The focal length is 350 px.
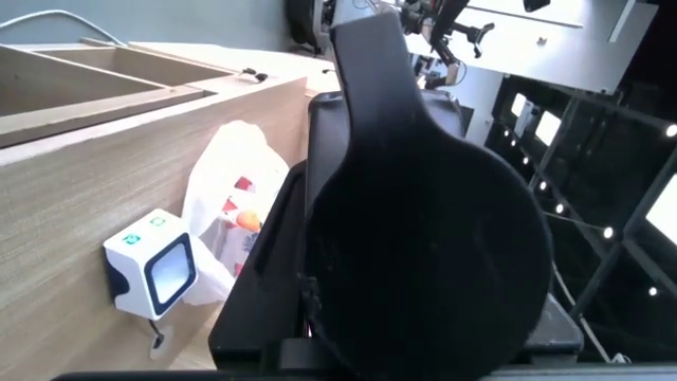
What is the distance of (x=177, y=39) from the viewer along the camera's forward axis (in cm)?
137.9

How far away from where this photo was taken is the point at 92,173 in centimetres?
34.7

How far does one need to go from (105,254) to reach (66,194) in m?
0.102

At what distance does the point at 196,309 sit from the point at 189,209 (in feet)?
0.890

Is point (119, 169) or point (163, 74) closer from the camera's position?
point (119, 169)

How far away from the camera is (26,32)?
0.861m

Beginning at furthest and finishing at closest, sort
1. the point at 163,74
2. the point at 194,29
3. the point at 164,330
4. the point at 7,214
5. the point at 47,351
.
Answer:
the point at 194,29 > the point at 163,74 > the point at 164,330 > the point at 47,351 > the point at 7,214

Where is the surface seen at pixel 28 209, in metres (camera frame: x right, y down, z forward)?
(-0.268, 0.016, 0.294)

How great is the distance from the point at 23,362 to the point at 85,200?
16.9 centimetres

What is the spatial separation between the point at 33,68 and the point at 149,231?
659 mm

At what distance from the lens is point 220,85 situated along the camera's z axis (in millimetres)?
692

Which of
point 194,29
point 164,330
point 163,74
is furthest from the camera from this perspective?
point 194,29

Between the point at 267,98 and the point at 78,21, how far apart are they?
0.728m

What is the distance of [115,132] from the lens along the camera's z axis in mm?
358

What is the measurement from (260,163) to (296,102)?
0.300m

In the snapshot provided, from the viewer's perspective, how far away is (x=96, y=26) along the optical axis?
1.030 meters

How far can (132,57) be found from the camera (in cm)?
97.9

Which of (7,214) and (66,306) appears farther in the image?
(66,306)

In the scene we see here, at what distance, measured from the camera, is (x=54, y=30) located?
91.9 centimetres

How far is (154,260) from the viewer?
1.343 feet

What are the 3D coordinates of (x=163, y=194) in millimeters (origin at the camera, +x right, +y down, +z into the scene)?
(-239, 5, 468)

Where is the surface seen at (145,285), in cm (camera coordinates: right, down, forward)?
(-22.8, 11.2, 40.5)
